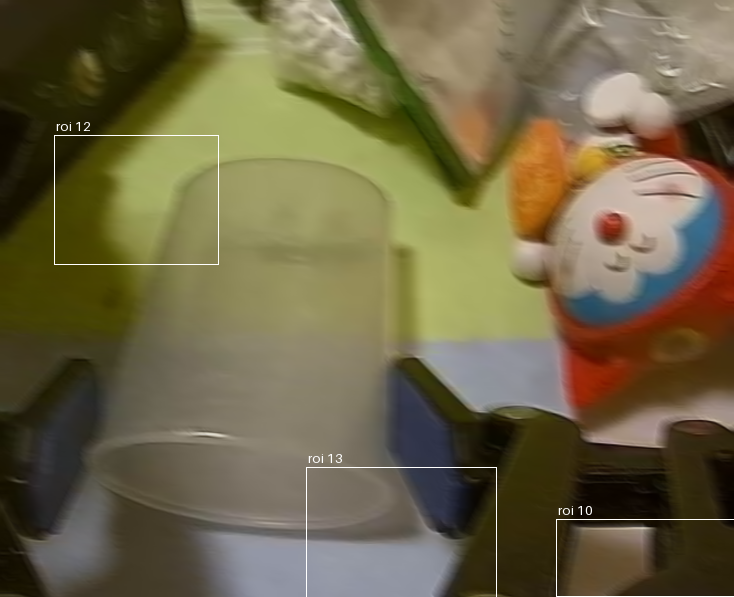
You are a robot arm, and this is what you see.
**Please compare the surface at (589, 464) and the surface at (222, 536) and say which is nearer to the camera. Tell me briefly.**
The surface at (589, 464) is closest.

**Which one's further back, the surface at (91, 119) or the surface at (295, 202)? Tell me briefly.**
The more distant is the surface at (91, 119).

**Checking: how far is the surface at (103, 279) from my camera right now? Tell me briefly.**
About 19.9 centimetres from the camera.

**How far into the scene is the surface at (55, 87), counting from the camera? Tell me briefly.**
That's 19.3 centimetres.

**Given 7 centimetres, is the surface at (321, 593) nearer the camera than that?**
No

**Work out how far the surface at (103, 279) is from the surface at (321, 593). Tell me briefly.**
About 9.5 centimetres, straight-line.

